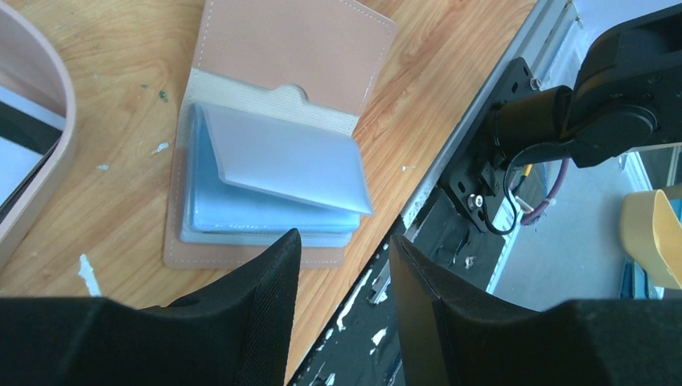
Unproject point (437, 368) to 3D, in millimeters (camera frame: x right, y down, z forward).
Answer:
(19, 35, 71)

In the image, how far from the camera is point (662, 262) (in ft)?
1.608

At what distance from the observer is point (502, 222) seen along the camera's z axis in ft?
1.078

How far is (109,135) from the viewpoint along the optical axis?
15.6 cm

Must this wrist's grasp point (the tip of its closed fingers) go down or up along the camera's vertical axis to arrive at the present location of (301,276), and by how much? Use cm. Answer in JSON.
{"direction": "down", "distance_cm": 2.9}

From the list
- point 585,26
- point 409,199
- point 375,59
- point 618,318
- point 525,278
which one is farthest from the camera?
point 585,26

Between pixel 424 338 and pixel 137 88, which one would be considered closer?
pixel 424 338

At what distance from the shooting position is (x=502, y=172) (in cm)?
32.9

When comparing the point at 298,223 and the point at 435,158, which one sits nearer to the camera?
the point at 298,223

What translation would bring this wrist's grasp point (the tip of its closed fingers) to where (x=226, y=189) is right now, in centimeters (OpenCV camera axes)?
(-5.7, -2.2, 1.7)

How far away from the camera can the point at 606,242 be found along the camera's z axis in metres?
0.484

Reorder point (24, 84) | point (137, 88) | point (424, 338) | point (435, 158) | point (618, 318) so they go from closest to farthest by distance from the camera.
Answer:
1. point (618, 318)
2. point (424, 338)
3. point (24, 84)
4. point (137, 88)
5. point (435, 158)

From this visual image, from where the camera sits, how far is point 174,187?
170mm

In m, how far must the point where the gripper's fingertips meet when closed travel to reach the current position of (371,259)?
0.097

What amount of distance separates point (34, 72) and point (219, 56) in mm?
71

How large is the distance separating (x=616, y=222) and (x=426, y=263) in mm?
553

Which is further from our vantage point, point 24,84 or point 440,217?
point 440,217

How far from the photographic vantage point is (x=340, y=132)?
218mm

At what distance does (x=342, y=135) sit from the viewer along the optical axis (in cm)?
21.7

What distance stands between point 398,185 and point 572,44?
395mm

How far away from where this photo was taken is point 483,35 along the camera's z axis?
0.344 meters

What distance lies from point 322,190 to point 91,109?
4.32 inches

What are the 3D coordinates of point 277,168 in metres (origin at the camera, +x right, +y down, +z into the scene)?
(-0.033, -0.013, 0.162)

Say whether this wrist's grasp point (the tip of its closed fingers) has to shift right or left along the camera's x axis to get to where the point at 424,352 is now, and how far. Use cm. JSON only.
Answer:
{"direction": "right", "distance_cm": 1.9}

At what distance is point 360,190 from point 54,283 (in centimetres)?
14.5

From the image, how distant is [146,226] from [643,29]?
0.325 meters

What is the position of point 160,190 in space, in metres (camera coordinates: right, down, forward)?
(-0.090, -0.003, 0.167)
